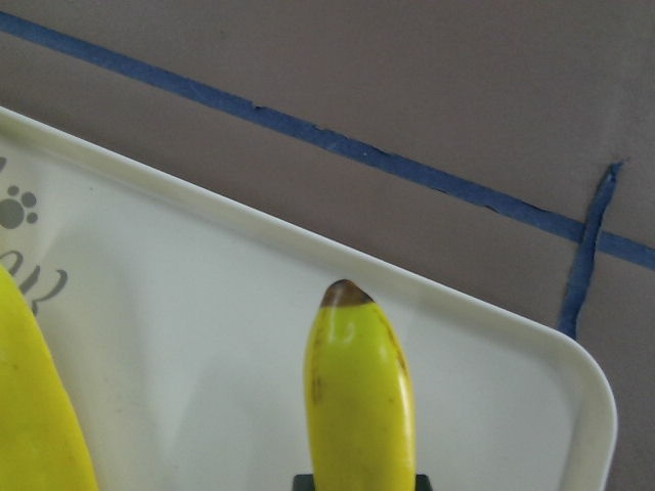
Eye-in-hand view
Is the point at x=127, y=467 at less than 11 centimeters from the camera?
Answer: no
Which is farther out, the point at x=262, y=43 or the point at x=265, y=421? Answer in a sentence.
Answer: Between the point at x=262, y=43 and the point at x=265, y=421, the object deeper in the scene is the point at x=262, y=43.
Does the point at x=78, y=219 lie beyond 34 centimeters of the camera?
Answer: no
